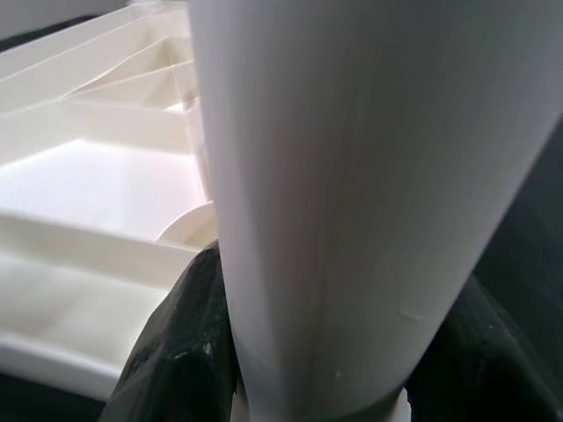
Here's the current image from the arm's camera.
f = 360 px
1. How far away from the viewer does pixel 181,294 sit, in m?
0.064 metres
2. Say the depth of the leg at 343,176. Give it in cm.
5.0 centimetres
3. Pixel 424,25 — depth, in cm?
4.1 centimetres
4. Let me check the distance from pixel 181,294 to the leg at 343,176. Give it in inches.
1.4 inches
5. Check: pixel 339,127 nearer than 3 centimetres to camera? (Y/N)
N
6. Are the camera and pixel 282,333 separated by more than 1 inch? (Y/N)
Y
